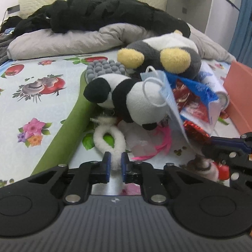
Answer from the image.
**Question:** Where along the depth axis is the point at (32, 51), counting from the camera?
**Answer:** 0.365 m.

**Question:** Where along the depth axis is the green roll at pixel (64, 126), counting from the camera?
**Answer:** 0.179 m.

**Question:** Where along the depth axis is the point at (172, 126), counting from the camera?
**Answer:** 0.239 m.

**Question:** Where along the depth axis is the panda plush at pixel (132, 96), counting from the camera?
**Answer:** 0.175 m.

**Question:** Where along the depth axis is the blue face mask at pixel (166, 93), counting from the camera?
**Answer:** 0.147 m.

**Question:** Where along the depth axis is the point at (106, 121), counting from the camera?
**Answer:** 0.202 m.

